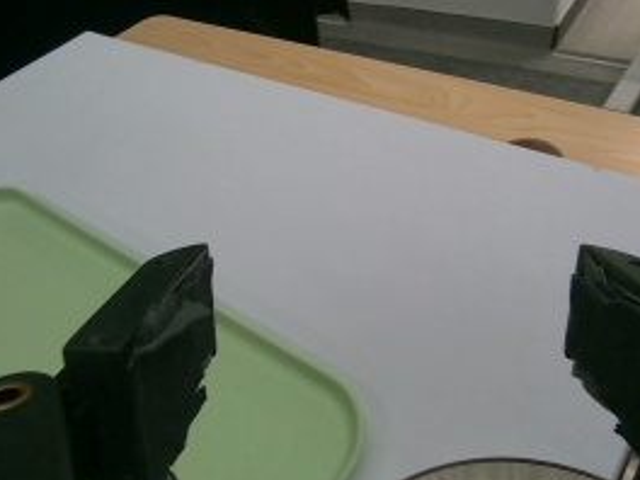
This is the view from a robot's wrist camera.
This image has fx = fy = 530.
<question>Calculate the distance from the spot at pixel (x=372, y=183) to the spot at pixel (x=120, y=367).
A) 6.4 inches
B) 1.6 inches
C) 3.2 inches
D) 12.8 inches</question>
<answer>D</answer>
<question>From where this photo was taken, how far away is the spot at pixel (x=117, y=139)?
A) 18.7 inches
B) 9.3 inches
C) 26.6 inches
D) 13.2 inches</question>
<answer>A</answer>
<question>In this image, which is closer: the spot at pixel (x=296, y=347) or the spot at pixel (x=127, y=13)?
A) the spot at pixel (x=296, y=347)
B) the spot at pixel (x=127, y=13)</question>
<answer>A</answer>
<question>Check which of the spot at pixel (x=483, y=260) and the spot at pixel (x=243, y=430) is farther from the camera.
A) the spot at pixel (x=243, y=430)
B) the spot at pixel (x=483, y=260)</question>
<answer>B</answer>
